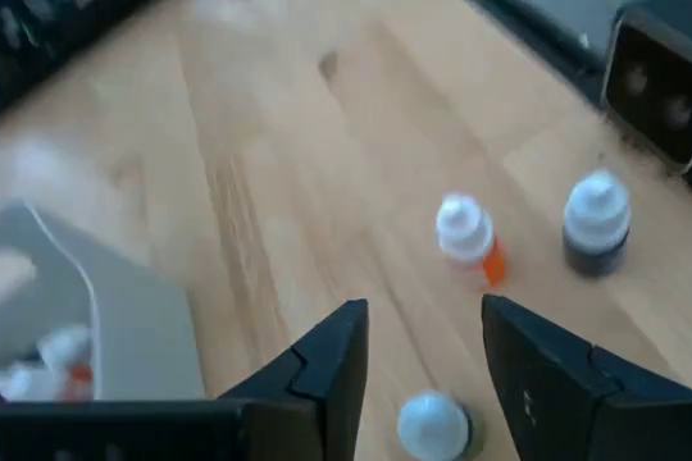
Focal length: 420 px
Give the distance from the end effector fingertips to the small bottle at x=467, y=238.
0.030 meters.
